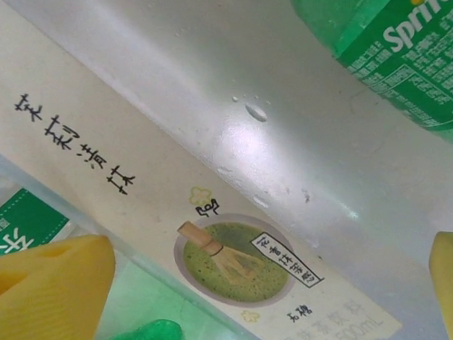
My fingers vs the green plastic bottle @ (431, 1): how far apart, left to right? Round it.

Right by 3 cm

